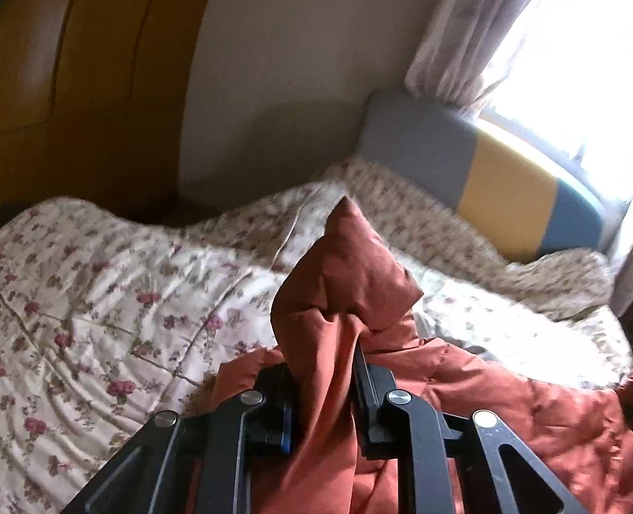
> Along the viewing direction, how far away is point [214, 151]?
Point [214, 151] sits about 1.34 meters away.
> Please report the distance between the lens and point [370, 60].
Roughly 0.94 meters from the viewpoint.
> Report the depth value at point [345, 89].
I'd say 1.03 meters.
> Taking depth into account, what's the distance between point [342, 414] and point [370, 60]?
The distance is about 1.23 meters.
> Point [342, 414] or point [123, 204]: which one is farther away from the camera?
Point [123, 204] sits farther back.
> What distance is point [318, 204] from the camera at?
Maybe 0.64 meters.
